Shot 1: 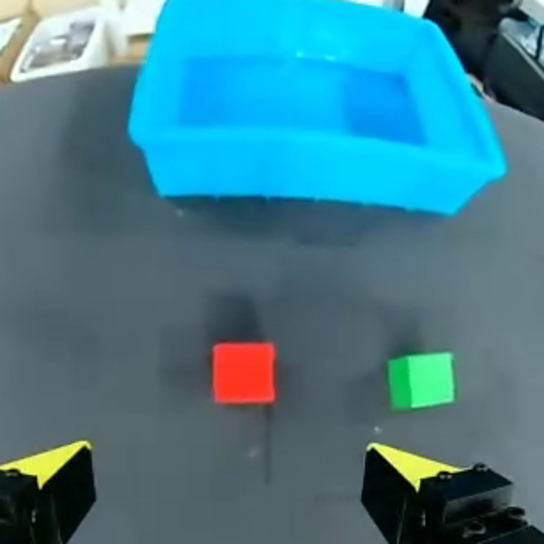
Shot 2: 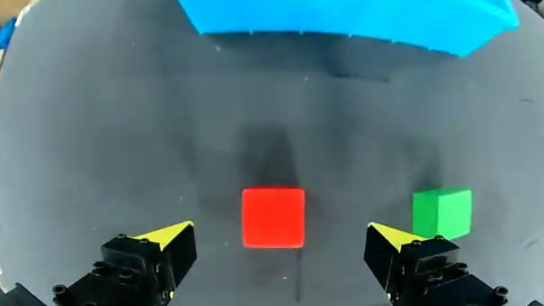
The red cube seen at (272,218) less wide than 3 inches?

Yes

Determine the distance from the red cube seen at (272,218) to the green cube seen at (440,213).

3.8 inches

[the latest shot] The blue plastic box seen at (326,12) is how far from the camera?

5.0 inches

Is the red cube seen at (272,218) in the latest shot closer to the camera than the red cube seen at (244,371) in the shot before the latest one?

Yes

